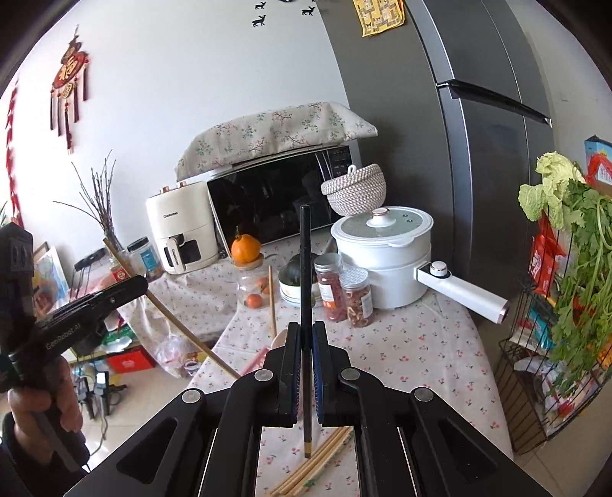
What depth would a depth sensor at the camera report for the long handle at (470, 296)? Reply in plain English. The camera sees the long handle at (470, 296) at a depth of 33.4 centimetres.
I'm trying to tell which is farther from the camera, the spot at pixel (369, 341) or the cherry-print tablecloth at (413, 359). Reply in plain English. Of the spot at pixel (369, 341) and the cherry-print tablecloth at (413, 359), the one with the larger depth is the spot at pixel (369, 341).
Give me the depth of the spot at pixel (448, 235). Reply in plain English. In this image, the depth of the spot at pixel (448, 235) is roughly 60.4 centimetres.
